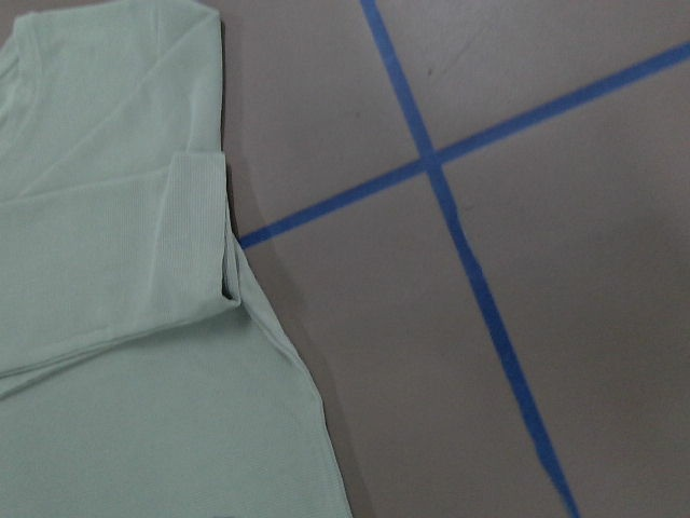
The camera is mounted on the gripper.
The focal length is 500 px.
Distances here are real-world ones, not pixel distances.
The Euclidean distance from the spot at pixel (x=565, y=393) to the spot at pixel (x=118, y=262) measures 12.9 inches.
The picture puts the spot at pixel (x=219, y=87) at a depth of 14.8 inches.
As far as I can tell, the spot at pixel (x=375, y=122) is 13.2 inches from the camera.
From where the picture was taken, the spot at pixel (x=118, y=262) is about 15.3 inches away.
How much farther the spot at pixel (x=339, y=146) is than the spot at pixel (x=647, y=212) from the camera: 2.5 inches.
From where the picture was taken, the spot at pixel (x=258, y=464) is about 13.2 inches away.
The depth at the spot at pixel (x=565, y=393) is 11.1 inches.
